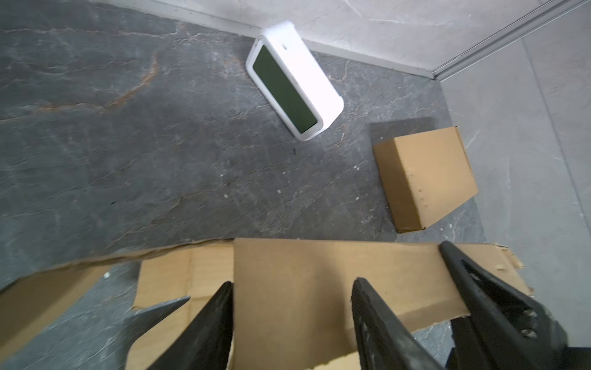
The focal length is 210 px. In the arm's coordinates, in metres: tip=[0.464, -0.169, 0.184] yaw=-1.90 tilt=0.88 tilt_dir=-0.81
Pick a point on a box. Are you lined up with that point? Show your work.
Box: at (423, 165)
Going straight down, the gripper lands at: (293, 295)
Offset right in the picture ≈ 0.357 m
Offset up in the picture ≈ 0.153 m
Picture right, in the arm's axes = (cos(yaw), sin(yaw)) = (cos(-1.90), sin(-1.90)) = (-0.323, -0.946)
Picture up, in the arm's axes = (-sin(yaw), cos(yaw)) = (0.946, -0.323)
Move = offset right × picture right + offset up × picture up = 0.357 × (-0.323, -0.946) + 0.153 × (0.946, -0.323) = (0.029, -0.387) m
New position = tip + move = (0.464, -0.169) + (0.029, -0.387) = (0.493, -0.556) m
Length of the move = √(0.029² + (-0.387)²) = 0.388 m
Lined up (within 0.02 m)? 0.388 ≥ 0.02, so no
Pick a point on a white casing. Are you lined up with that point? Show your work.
White casing: at (280, 37)
Going straight down, the gripper lands at: (293, 295)
Offset right in the picture ≈ 0.029 m, after correcting for the viewing angle (in raw pixels, the point is left of the landing spot)
Offset up in the picture ≈ 0.236 m
Picture right, in the arm's axes = (cos(yaw), sin(yaw)) = (cos(-1.90), sin(-1.90)) = (-0.323, -0.946)
Picture up, in the arm's axes = (-sin(yaw), cos(yaw)) = (0.946, -0.323)
Move = offset right × picture right + offset up × picture up = 0.029 × (-0.323, -0.946) + 0.236 × (0.946, -0.323) = (0.214, -0.104) m
New position = tip + move = (0.464, -0.169) + (0.214, -0.104) = (0.678, -0.273) m
Length of the move = √(0.214² + (-0.104)²) = 0.238 m
Lined up (within 0.02 m)? 0.238 ≥ 0.02, so no
